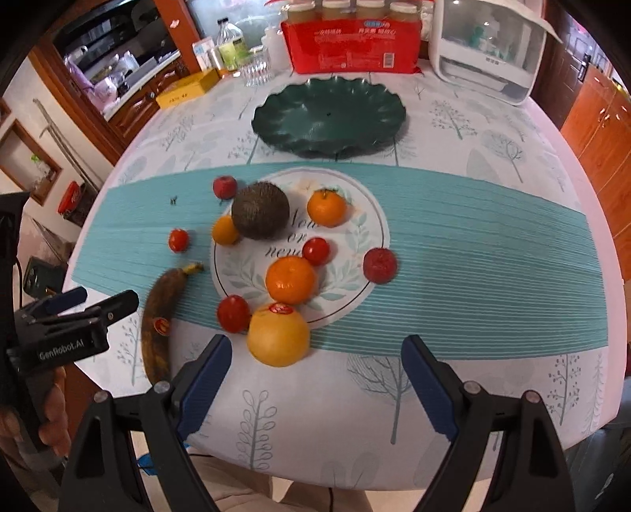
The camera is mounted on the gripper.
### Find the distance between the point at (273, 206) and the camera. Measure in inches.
8.8

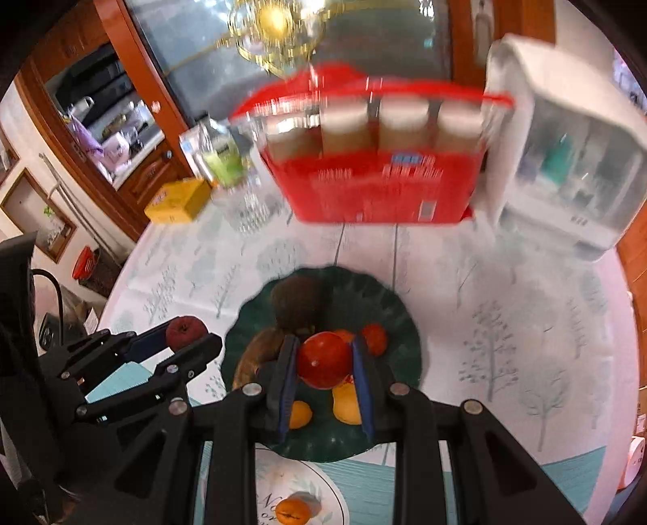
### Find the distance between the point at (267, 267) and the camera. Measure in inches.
14.9

